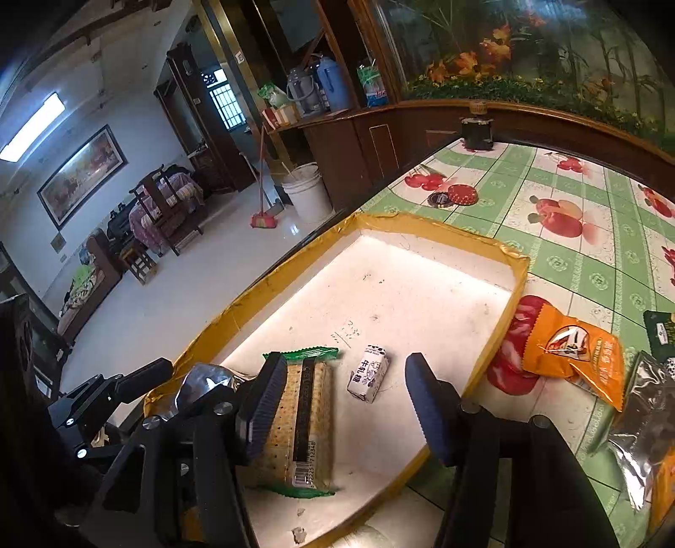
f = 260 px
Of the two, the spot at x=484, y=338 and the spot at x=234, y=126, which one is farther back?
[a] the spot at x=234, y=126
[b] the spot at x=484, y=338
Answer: [a] the spot at x=234, y=126
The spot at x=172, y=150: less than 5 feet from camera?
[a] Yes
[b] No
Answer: [b] No
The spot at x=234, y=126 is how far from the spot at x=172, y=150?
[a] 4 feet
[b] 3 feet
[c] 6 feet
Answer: [a] 4 feet
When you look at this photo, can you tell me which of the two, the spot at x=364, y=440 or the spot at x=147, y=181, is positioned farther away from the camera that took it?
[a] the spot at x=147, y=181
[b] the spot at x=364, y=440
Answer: [a] the spot at x=147, y=181
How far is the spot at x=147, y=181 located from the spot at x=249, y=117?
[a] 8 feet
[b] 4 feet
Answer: [b] 4 feet
